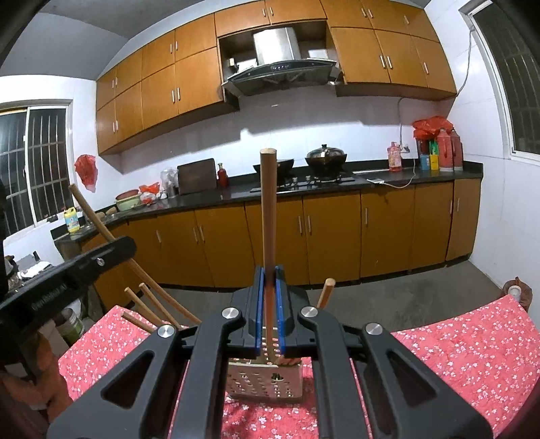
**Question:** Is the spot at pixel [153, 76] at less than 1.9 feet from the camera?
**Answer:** no

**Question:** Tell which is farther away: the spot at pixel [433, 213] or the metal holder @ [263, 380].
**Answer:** the spot at pixel [433, 213]

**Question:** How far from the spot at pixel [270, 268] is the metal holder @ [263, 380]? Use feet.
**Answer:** roughly 0.7 feet

